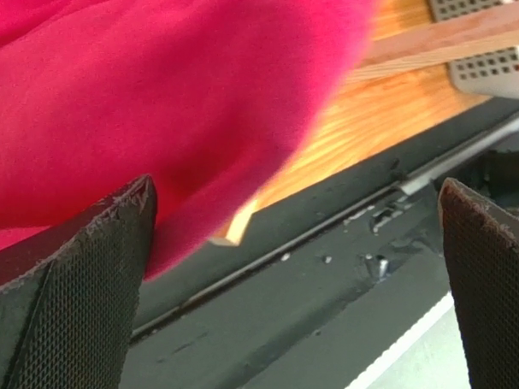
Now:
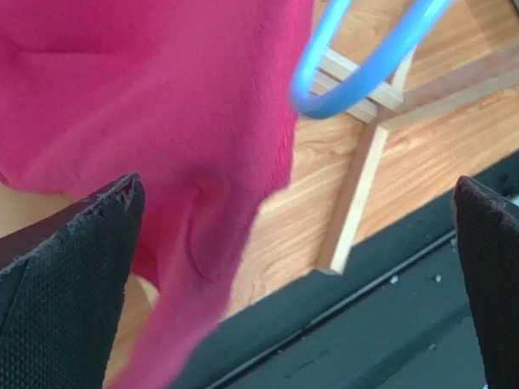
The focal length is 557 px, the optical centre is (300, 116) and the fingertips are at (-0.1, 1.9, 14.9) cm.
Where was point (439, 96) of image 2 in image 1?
[375, 60]
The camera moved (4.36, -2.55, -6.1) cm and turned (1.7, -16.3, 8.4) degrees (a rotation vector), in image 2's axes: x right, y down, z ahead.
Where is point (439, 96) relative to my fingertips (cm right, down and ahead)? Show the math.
In image 1: (375, 60)
Lens distortion: small
Without the rotation = (375, 60) rotated by (-1.7, 16.3, -8.4) degrees = (538, 49)
Disparity in x = 538 − 439 = 99 px
Pixels from centre = 538 − 300 = 238 px
Depth = (focal length × move right − pixels from centre × move ahead) / disparity = (557 × 4.36 − 238 × (-6.1)) / 99 = (2428.52 − (-1451.8)) / 99 = 3880.32 / 99 = 39.2 cm
Right of the camera = (x − centre x) × depth / focal length = (439 − 300) × 39.2 / 557 = 9.8 cm
Down from the camera = (y − centre y) × depth / focal length = (96 − 116) × 39.2 / 557 = -1.4 cm
Offset = (right, down, depth) − fingertips = (9.8, -1.4, 39.2) − (-0.1, 1.9, 14.9) = (9.9, -3.3, 24.3) cm
If I closed now, would that point be between the fingertips? no
